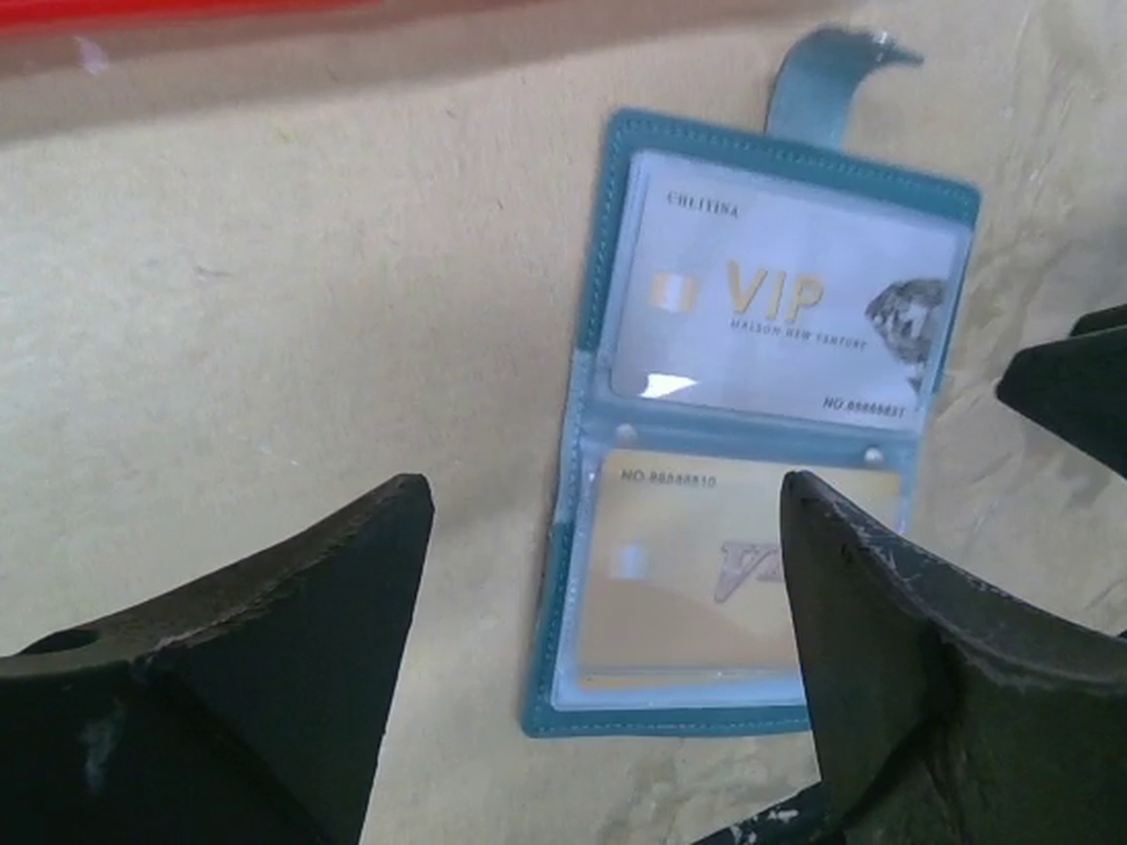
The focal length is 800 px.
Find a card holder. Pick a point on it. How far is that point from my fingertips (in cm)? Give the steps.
Where the fingertips would meet: pixel (602, 494), depth ≈ 14.8 cm
Card holder: pixel (770, 296), depth ≈ 20.0 cm
Forward = object depth − fingertip depth = 20.0 − 14.8 = 5.2 cm
Right of the fingertips ≈ 3.9 cm
Down from the fingertips ≈ -4.1 cm
Distance = √(forward² + right² + down²) = √(5.2² + 3.9² + (-4.1)²) = 7.7 cm
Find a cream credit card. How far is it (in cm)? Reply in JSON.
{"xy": [684, 593], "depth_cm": 20.3}
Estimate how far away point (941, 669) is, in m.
0.071
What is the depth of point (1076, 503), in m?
0.254
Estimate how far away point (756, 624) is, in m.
0.213
